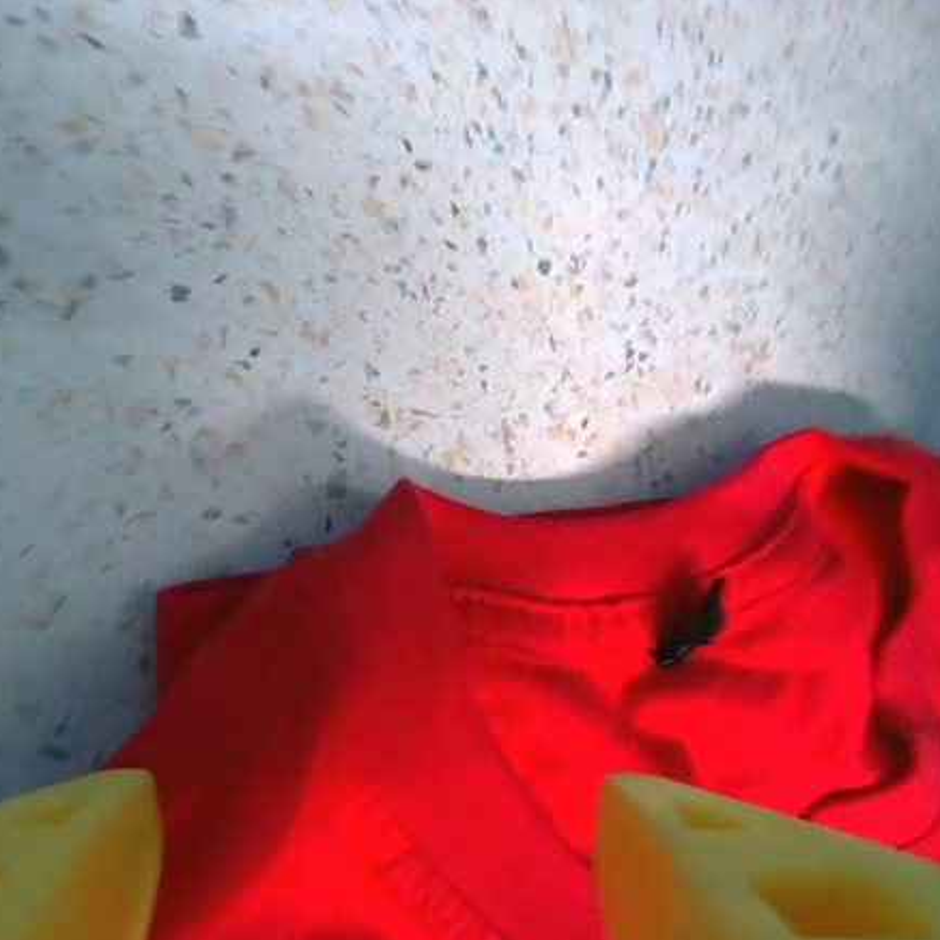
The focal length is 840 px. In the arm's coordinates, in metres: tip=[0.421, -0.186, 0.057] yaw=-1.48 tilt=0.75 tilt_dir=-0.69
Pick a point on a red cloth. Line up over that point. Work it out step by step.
Red cloth: pixel (390, 725)
Spot straight below the gripper: (288, 771)
Error right in the image ≈ 0.015 m
Error up in the image ≈ 0.005 m
Image right, in the arm's axes = (cos(yaw), sin(yaw)) = (cos(-1.48), sin(-1.48)) = (0.091, -0.996)
Image up, in the arm's axes = (-sin(yaw), cos(yaw)) = (0.996, 0.091)
Move = error right * image right + error up * image up = 0.015 * (0.091, -0.996) + 0.005 * (0.996, 0.091) = (0.006, -0.014) m
Goal = tip + move = (0.421, -0.186) + (0.006, -0.014) = (0.427, -0.200) m
Distance to move = sqrt(0.006^2 + (-0.014)^2) = 0.015 m
Already lined up (within 0.02 m)? 0.015 < 0.02, so yes
